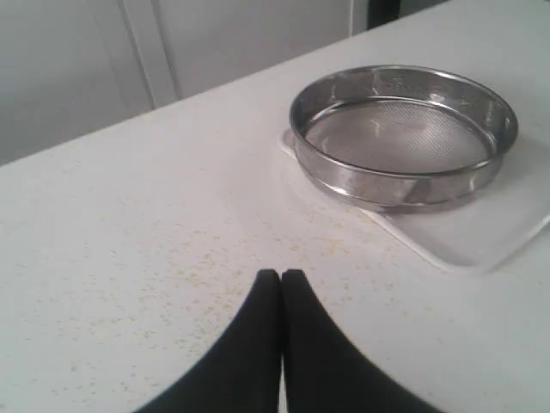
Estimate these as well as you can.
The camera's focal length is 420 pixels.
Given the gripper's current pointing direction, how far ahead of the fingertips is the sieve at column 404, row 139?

Looks like 13.3 in.

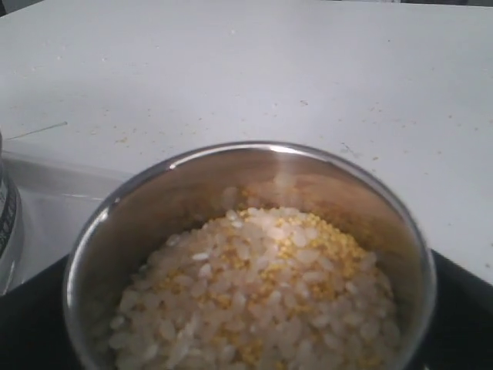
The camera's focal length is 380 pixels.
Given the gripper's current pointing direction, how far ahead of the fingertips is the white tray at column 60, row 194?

Looks like 3.2 in.

